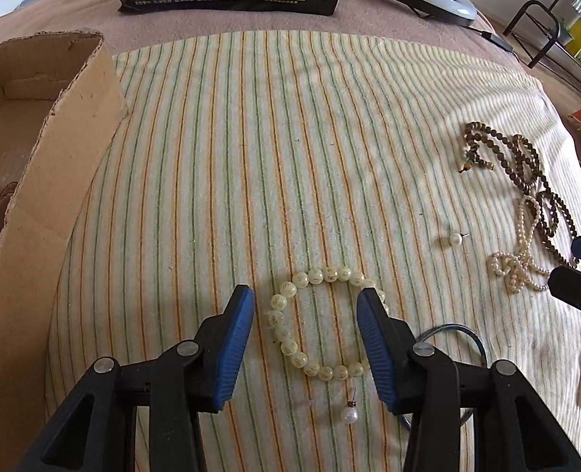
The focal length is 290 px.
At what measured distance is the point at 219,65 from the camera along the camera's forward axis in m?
0.18

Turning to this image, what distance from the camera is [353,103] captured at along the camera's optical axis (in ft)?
0.60

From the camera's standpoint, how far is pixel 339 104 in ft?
0.59

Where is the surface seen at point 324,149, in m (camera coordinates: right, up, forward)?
(0.021, 0.052, 0.167)

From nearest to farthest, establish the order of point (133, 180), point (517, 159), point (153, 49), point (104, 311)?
point (104, 311), point (133, 180), point (153, 49), point (517, 159)

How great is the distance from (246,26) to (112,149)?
0.522 feet

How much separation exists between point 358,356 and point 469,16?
45.6 cm

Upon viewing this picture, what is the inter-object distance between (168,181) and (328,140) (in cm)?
9.8

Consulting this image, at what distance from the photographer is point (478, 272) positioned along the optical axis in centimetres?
15.9

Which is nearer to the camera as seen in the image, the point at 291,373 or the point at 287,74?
the point at 291,373

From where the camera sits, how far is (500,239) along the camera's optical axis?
0.556ft

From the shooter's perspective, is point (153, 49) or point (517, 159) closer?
point (153, 49)

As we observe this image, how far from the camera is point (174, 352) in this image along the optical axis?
7.7 cm

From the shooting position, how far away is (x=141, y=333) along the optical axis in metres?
0.12

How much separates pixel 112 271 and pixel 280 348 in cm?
9.3

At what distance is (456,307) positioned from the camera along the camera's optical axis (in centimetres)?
15.0

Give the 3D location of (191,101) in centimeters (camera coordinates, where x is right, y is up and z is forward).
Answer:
(-6.5, 8.7, 16.6)
